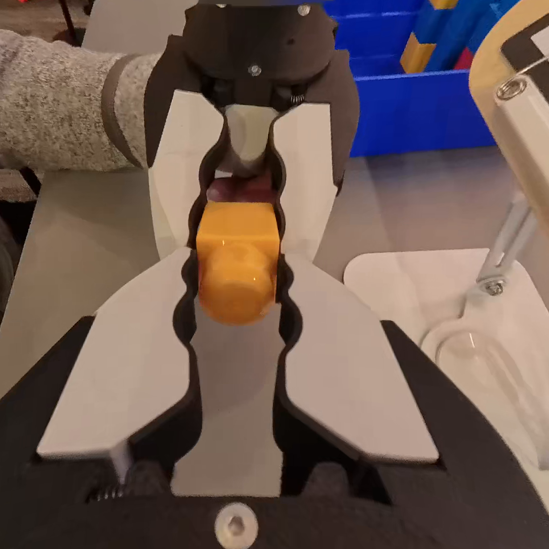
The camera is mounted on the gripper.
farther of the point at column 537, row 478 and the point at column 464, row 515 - the point at column 537, row 478
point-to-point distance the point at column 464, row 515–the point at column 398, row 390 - 2.4 centimeters
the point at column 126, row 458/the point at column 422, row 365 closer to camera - the point at column 126, row 458
